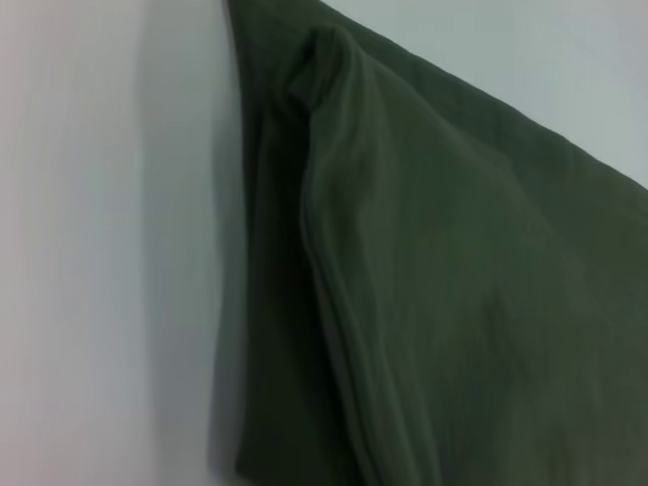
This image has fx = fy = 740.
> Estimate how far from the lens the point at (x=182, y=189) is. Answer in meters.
0.225
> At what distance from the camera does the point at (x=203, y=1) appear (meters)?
0.256
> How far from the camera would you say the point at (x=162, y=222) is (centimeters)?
21.6
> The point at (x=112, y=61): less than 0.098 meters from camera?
Nope
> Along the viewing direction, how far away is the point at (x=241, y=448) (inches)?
8.4
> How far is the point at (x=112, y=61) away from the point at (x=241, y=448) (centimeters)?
11.9
